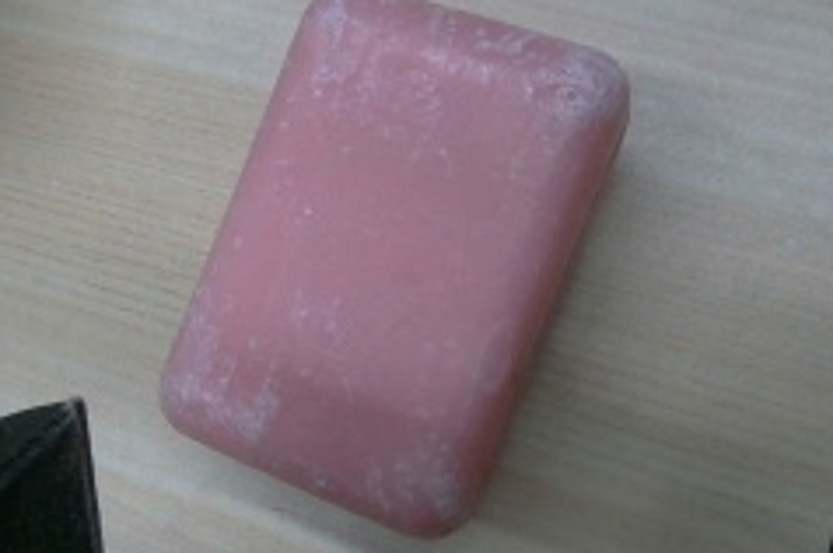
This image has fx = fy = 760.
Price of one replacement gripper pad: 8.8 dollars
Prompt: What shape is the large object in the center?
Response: Rectangular with rounded corners

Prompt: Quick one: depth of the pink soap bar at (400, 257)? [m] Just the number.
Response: 0.111

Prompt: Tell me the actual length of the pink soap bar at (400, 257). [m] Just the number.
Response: 0.074

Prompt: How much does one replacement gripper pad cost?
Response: One replacement gripper pad costs 8.8 dollars.

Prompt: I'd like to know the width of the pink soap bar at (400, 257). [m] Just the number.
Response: 0.052

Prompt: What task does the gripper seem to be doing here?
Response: Reaching for a bar of soap

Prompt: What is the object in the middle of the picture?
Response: It looks like a pink bar of soap.

